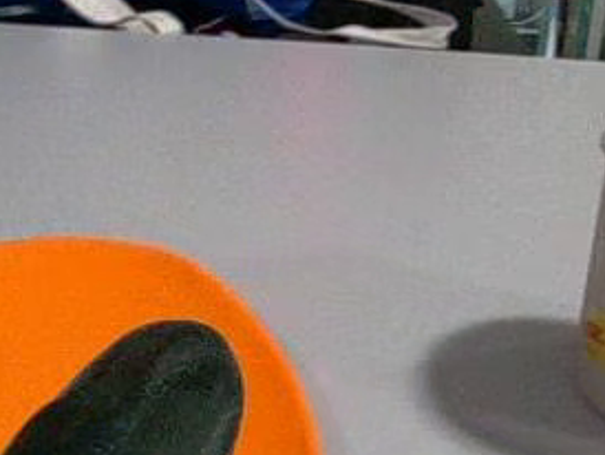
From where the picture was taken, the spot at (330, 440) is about twenty-five centimetres away.
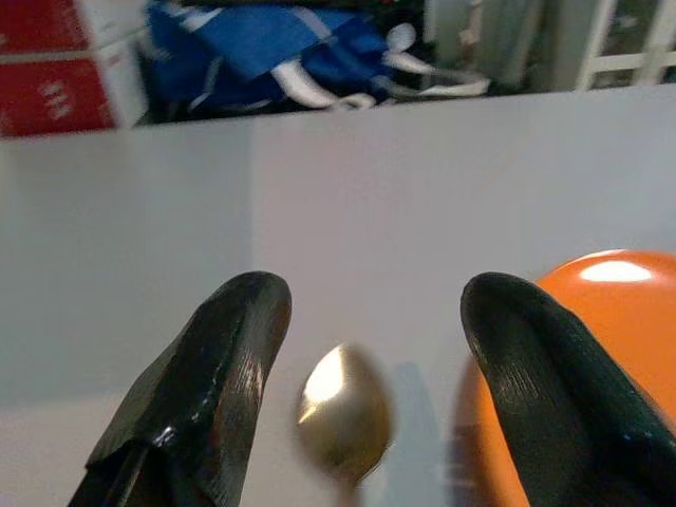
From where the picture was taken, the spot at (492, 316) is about nine centimetres away.
